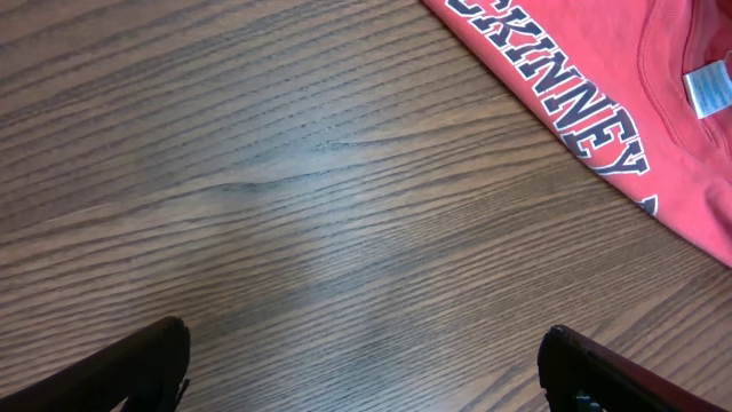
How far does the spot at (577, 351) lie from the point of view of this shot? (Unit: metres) 0.080
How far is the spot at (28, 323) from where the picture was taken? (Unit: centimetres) 17.5
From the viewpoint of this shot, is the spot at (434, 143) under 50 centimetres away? yes
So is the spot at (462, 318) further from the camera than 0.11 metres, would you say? yes
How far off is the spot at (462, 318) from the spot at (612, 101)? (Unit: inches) 6.9
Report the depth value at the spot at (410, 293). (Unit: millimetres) 219
